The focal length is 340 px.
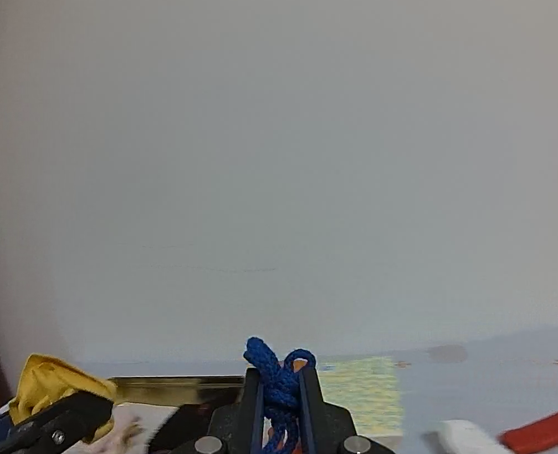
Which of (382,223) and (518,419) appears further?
(382,223)

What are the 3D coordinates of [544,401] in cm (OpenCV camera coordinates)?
(27.4, 15.9, 23.2)

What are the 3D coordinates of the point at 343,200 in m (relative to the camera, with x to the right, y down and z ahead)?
(0.081, -0.035, 0.429)

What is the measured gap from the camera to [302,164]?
1.431 feet

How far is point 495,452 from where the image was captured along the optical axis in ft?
0.55

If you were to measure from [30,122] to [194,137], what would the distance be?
1.351ft

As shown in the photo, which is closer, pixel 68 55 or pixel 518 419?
pixel 518 419

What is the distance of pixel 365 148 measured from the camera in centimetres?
41.5

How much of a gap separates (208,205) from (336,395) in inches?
12.27

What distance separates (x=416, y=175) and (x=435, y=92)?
0.380 feet

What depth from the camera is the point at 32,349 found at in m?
0.61

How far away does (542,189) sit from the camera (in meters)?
0.36

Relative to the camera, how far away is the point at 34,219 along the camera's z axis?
22.16 inches

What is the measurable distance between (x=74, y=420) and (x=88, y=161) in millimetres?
518

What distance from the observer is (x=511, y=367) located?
0.32 meters

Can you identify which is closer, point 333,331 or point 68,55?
point 333,331

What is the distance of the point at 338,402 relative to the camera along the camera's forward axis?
24.6 cm
